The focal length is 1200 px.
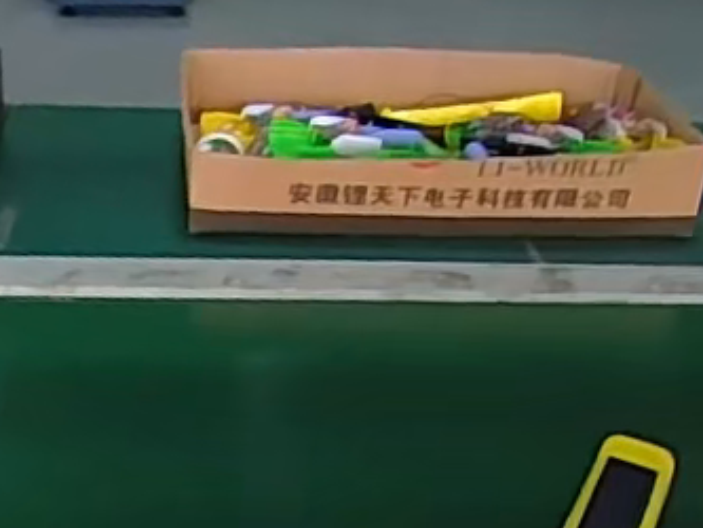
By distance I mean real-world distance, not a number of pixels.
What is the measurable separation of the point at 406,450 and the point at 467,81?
1.208ft

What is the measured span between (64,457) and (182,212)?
22.5 cm

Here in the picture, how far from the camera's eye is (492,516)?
2.763ft

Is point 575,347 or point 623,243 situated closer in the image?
point 575,347

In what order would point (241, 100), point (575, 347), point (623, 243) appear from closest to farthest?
point (575, 347)
point (623, 243)
point (241, 100)

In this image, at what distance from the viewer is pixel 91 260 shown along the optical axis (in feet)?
2.90

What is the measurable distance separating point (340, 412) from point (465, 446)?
0.327 ft

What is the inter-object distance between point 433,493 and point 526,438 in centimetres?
7.8

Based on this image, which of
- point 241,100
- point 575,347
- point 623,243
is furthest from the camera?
point 241,100

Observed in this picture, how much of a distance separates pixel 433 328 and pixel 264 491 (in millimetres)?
182

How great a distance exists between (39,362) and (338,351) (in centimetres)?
25.3

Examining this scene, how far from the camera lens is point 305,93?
1063 millimetres

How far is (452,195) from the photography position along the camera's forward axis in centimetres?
92.5

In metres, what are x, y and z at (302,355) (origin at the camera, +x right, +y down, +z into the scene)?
(-0.038, 0.071, 0.925)

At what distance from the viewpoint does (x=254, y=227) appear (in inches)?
35.94

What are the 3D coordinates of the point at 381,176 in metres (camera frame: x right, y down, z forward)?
(0.022, -0.067, 0.914)

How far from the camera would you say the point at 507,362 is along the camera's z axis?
2.841 feet

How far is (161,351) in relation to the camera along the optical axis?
957mm

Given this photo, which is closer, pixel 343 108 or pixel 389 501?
pixel 389 501

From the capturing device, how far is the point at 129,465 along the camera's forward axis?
952 mm

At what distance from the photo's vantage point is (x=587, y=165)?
92.6 centimetres

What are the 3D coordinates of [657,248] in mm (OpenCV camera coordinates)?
(239, -12, 950)

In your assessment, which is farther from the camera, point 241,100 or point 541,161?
point 241,100
